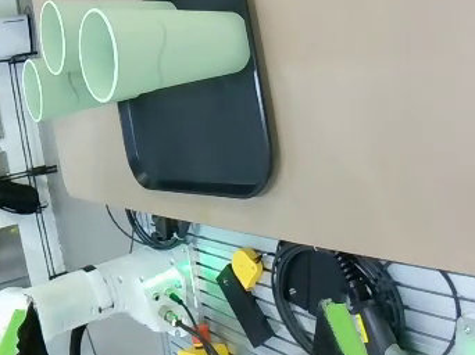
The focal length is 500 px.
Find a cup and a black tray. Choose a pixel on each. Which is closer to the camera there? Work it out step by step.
Cup: pixel (136, 53), depth ~ 42.7 cm
Black tray: pixel (196, 137), depth ~ 62.5 cm
Comparison: 42.7 < 62.5
Answer: cup
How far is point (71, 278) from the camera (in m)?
0.971
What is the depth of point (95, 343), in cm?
445.0
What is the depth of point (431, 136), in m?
0.347
